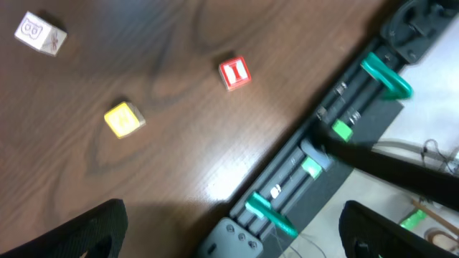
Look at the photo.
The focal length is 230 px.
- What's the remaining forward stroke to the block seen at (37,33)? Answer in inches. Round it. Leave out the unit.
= 8
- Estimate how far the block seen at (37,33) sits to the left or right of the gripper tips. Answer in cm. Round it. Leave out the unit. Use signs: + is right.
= -21
